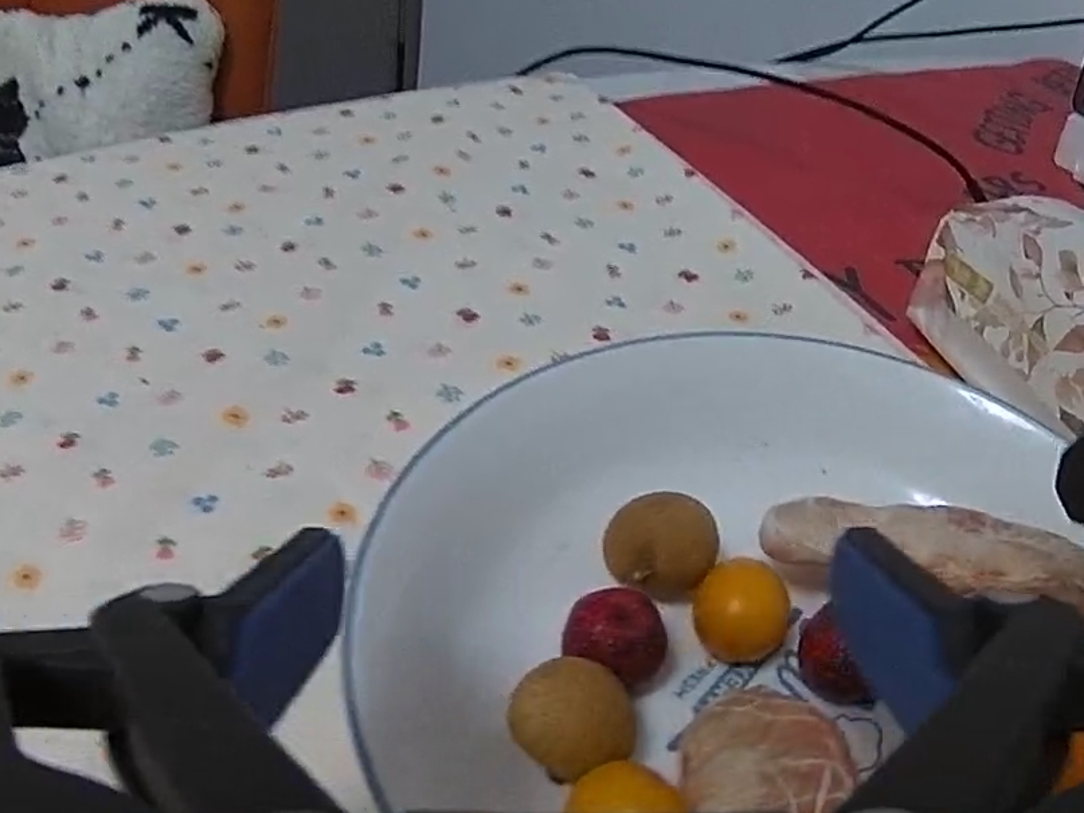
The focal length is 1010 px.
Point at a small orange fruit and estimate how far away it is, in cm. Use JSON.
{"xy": [742, 610], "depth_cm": 21.7}
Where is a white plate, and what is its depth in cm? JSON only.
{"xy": [470, 487], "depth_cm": 23.3}
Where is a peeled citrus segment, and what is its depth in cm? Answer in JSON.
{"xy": [767, 759], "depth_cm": 18.6}
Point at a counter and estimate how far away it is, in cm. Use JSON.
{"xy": [0, 379], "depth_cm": 28.3}
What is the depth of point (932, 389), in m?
0.273
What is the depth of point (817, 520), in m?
0.237
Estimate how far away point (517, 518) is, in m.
0.239
